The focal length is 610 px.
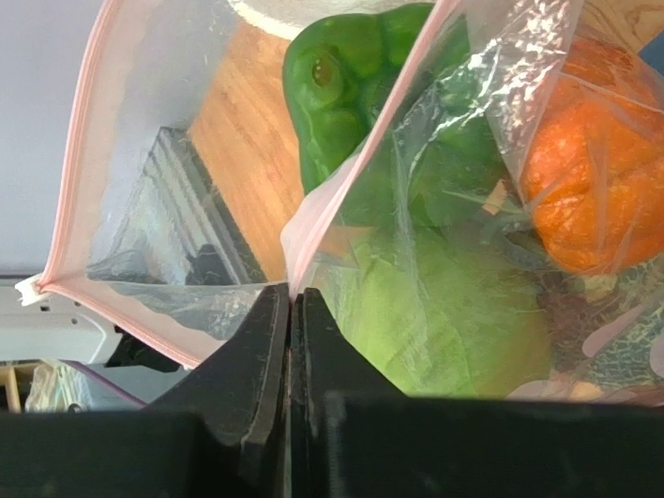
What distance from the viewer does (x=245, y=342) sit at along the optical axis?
10.4 centimetres

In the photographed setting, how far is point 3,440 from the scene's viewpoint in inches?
1.27

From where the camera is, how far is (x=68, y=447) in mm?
32

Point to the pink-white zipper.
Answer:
(86, 73)

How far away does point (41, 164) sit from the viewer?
2.486ft

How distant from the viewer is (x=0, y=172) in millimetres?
739

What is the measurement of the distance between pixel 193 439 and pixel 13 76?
748 mm

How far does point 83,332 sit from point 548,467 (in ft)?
1.78

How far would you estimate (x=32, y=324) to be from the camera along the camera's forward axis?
49.1 cm

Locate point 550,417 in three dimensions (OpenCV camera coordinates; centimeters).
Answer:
(1.2, 0.9, 3.4)

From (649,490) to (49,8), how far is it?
28.69 inches

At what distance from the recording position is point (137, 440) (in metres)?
0.03

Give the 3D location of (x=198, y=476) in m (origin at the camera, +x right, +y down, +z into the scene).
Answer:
(-0.008, 0.014, 0.038)

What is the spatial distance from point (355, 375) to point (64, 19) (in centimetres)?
68.4

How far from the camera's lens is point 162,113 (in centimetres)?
78.4
